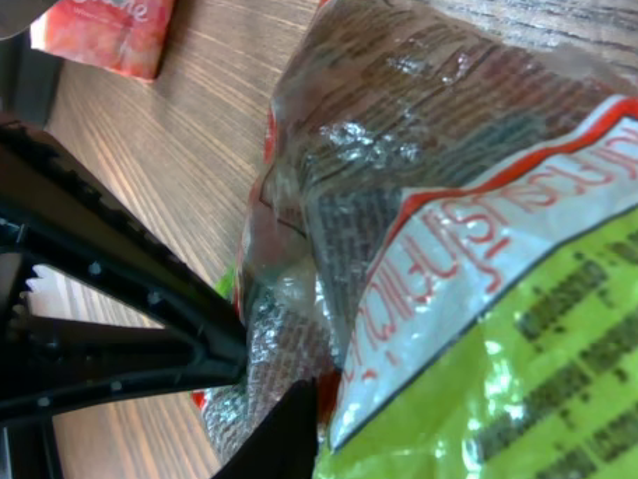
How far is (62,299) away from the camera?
0.361 m

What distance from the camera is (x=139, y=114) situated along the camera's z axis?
0.251m

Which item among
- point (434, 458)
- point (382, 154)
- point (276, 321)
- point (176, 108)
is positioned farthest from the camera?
point (176, 108)

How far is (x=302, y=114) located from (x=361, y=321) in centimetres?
5.1

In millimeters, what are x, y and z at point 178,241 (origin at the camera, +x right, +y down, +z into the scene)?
(-59, 1, 200)

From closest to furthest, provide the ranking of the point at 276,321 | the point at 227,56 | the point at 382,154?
the point at 382,154 < the point at 276,321 < the point at 227,56

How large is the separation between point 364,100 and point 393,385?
0.187 feet

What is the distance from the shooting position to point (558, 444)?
4.9cm

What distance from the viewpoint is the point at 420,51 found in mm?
90

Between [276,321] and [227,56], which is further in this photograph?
[227,56]

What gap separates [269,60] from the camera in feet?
0.501

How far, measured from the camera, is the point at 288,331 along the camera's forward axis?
10.6 cm

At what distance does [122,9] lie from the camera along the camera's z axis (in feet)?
0.685

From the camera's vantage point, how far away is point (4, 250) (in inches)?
3.59

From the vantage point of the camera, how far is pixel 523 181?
6.6 centimetres

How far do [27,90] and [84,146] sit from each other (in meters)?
0.154

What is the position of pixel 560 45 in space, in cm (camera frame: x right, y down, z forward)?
(4.3, -3.5, 7.7)

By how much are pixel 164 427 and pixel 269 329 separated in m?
0.118

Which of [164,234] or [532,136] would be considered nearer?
[532,136]

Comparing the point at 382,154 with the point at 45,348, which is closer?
the point at 382,154

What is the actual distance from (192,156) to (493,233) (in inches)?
6.16

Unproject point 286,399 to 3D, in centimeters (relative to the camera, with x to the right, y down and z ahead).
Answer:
(-0.6, 2.9, 8.2)

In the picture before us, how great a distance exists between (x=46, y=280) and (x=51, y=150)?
1.129 feet
